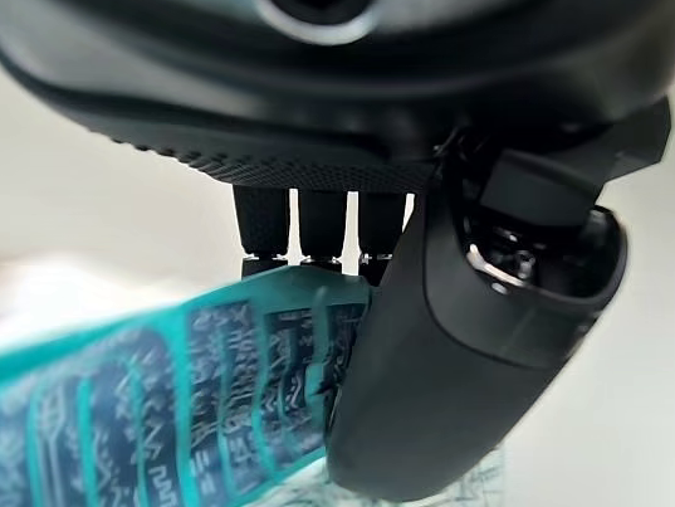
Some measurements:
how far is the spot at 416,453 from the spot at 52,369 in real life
13 cm
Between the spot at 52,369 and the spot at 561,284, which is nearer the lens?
the spot at 561,284
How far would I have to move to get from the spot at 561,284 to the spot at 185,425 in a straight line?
13 cm
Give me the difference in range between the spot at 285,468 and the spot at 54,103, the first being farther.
4 cm
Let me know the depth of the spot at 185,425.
14 cm
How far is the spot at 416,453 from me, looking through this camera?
8 cm
